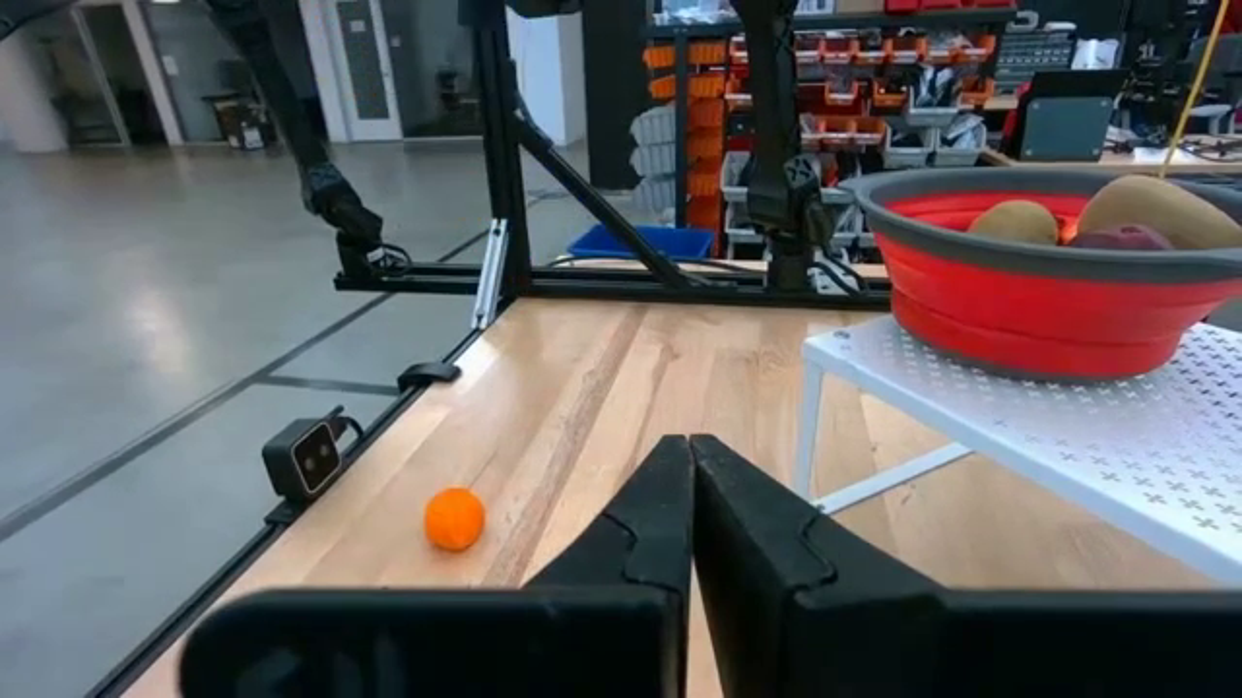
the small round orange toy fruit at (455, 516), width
1.5 in
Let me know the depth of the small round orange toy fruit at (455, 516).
16.4 in
